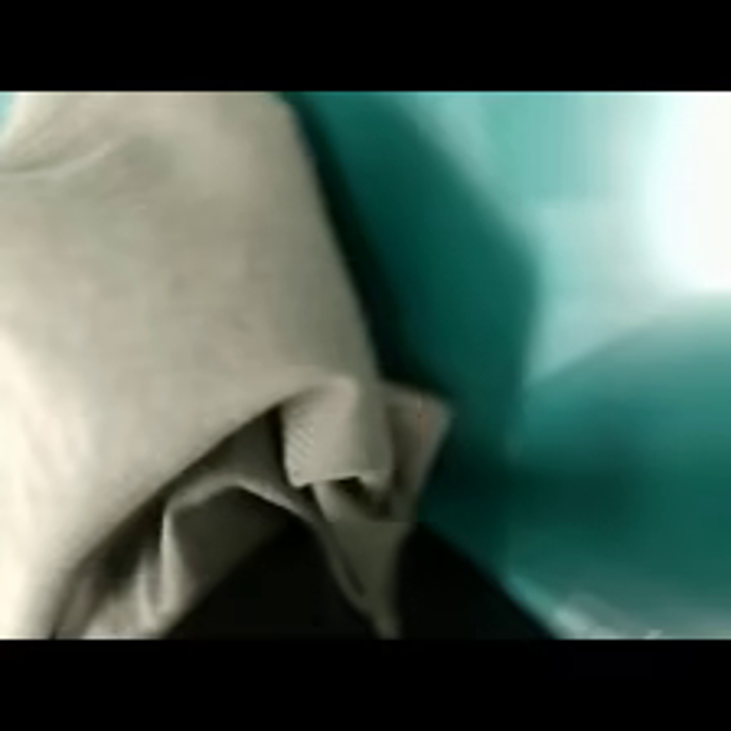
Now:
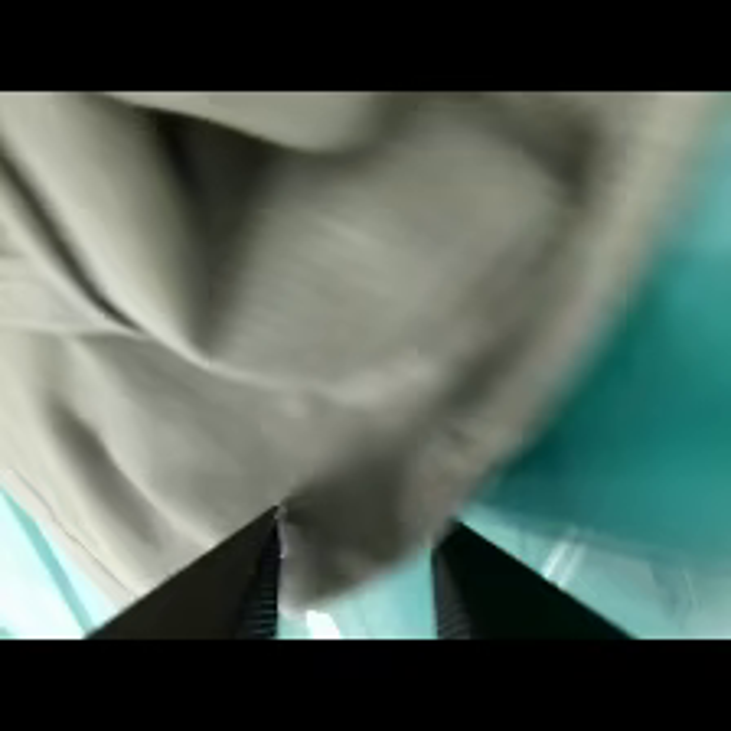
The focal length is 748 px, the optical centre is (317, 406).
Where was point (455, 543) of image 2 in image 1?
on the gripper
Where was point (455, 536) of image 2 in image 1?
on the gripper
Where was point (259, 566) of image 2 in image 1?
on the gripper
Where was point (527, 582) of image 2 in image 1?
on the gripper
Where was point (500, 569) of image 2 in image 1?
on the gripper
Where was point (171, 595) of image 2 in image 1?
on the gripper
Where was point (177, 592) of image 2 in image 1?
on the gripper
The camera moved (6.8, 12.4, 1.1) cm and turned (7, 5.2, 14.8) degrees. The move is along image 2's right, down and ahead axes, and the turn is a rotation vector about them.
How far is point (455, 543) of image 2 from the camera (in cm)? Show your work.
Same point in image 1: it moves with the camera, so can't triangulate
Depth ~ 14.2 cm
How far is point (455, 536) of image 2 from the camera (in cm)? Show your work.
Same point in image 1: it moves with the camera, so can't triangulate
Depth ~ 14.5 cm
